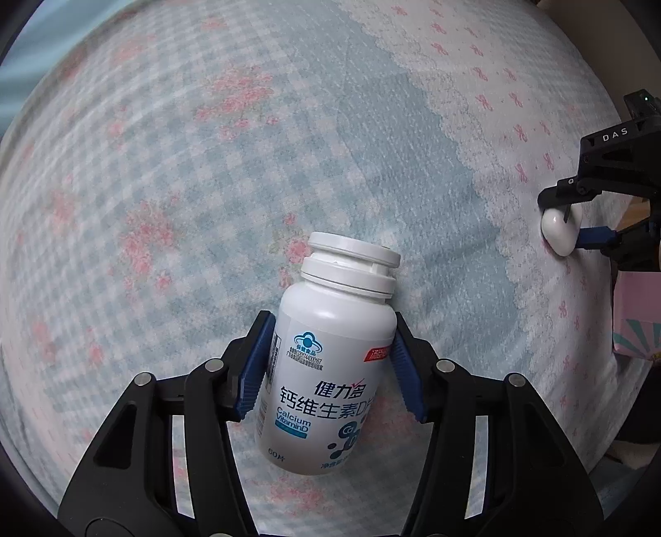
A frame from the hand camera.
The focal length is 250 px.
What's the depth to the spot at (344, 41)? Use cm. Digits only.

14

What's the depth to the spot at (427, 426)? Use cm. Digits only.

13

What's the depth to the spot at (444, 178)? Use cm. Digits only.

14

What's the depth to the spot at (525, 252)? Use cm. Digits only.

14

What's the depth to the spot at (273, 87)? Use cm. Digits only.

13

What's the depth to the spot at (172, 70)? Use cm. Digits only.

13

